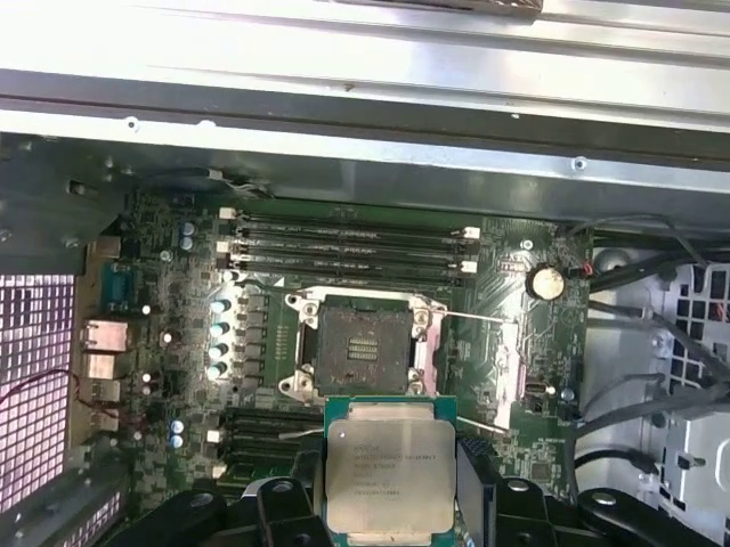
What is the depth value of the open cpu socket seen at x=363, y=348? 28.7 cm
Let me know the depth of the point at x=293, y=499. 10.3 cm
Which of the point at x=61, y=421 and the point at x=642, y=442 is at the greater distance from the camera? the point at x=642, y=442
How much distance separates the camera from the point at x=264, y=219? 28.6 cm
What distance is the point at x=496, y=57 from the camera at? 31.2 cm
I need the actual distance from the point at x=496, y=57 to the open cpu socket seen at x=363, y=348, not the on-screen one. 22.0 cm
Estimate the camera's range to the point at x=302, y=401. 28.9 cm
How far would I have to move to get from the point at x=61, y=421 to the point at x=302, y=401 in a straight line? 13.5 cm
